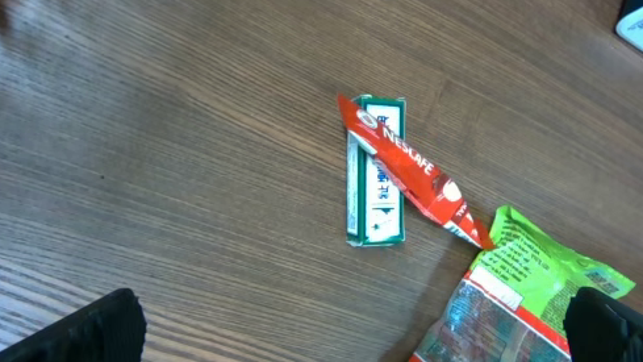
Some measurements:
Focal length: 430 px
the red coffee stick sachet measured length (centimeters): 15
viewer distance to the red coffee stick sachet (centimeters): 28
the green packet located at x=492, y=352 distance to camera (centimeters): 31
